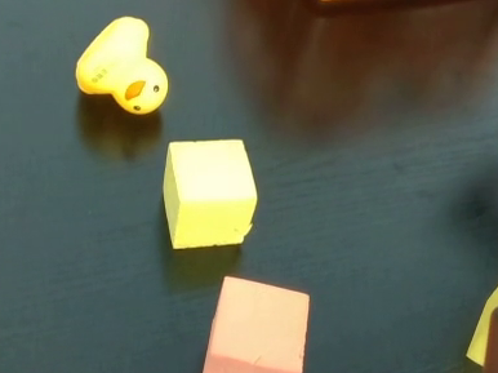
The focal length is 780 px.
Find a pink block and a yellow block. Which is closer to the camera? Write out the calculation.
Pink block: pixel (253, 368), depth ≈ 30.0 cm
Yellow block: pixel (210, 194), depth ≈ 34.5 cm
Compare the depths: 30.0 < 34.5
Answer: pink block
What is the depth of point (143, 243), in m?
0.36
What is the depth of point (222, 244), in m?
0.37
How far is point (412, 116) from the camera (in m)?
0.46
